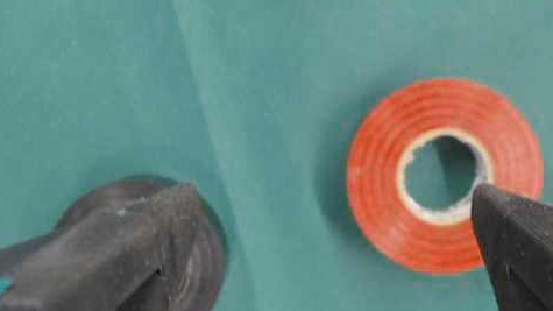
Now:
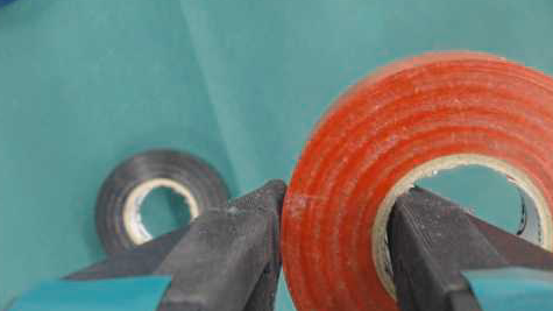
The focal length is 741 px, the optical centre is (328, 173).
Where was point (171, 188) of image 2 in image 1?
hidden
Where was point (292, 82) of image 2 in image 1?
[311, 94]
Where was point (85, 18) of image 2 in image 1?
out of view
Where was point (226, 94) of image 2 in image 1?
[224, 107]
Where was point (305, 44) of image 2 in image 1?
[331, 45]
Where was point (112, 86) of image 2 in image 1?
[74, 89]
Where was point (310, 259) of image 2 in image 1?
moved
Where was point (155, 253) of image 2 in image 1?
on the gripper
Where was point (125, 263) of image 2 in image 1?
on the gripper
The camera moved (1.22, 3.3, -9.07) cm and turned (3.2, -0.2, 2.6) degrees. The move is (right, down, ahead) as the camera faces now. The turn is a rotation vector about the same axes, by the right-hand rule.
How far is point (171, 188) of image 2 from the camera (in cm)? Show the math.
Same point in image 1: hidden, so can't triangulate
Depth by eye ≈ 37.1 cm
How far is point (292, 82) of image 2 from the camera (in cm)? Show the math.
Same point in image 1: (311, 94)
Lens distortion: small
With the camera's turn undone = (311, 94) rotated by (-3.2, 0.2, -2.6) degrees = (311, 136)
Parallax in y = 136 - 82 = 54 px
Pixels from centre = 136 - 173 = -37 px
Depth = (focal length × move down - pixels from centre × move ahead) / parallax = (741 × 3.3 - (-37) × (-9.07)) / 54 = (2445.3 - 335.59) / 54 = 2109.71 / 54 = 39.1 cm
